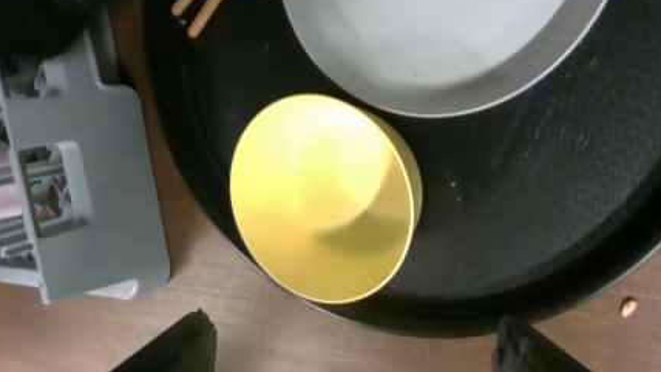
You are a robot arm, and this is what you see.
<question>Need depth of pixel (570,150) from the camera. Report lengths in cm. A rough figure will do.</question>
<answer>25 centimeters</answer>
<question>Pixel (471,335) closer than 50 centimeters to the lens? Return a boolean.</question>
<answer>True</answer>
<question>Which sits in front relative to the camera, pixel (166,155) or pixel (274,65)?</question>
<answer>Pixel (274,65)</answer>
<question>Need depth of pixel (0,368) from the camera. Report lengths in cm. A rough figure will do.</question>
<answer>64 centimeters</answer>
<question>Kindly provide the distance between pixel (570,150) and pixel (346,184). Report lengths in cm. A rough figure will do.</question>
<answer>13 centimeters</answer>
<question>Camera distance of pixel (641,360), in cm? A rough figure will do.</question>
<answer>26 centimeters</answer>
<question>If you stretched a string from pixel (0,368) straight to pixel (641,360), how long would it be, in cm? A rough figure will do.</question>
<answer>69 centimeters</answer>
